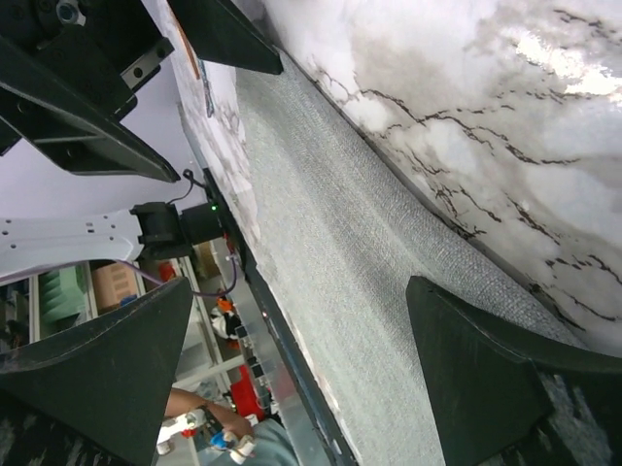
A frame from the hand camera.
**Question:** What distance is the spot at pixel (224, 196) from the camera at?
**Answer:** 62.7 centimeters

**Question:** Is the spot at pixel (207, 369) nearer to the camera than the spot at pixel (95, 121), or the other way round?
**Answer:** the spot at pixel (95, 121)

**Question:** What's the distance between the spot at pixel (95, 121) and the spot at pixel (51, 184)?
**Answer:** 74.4 centimeters

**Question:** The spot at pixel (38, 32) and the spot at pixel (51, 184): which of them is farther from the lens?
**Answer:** the spot at pixel (51, 184)

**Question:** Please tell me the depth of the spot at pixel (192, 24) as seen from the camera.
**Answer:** 22.0 centimeters

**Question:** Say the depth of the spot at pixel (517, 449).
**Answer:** 7.2 centimeters

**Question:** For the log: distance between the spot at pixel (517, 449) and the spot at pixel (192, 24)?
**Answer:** 24.6 centimeters

